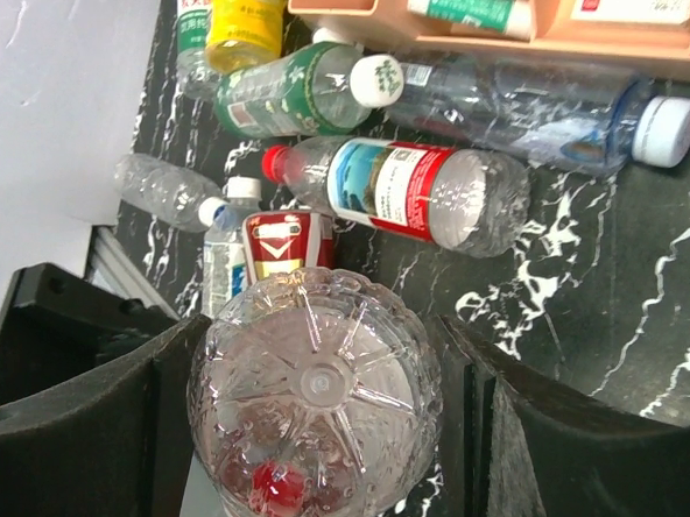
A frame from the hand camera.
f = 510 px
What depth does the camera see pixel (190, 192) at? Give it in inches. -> 20.8 in
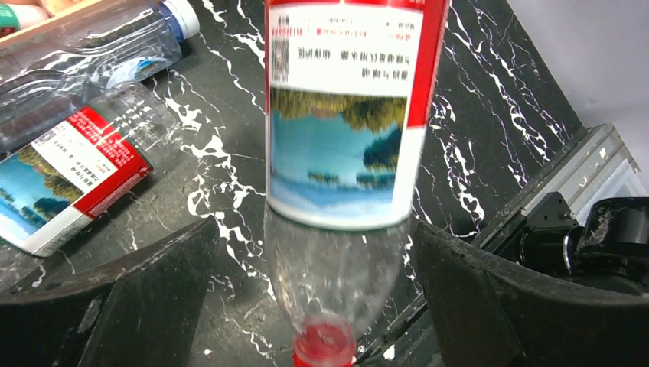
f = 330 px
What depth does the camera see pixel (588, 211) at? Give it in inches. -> 18.6 in
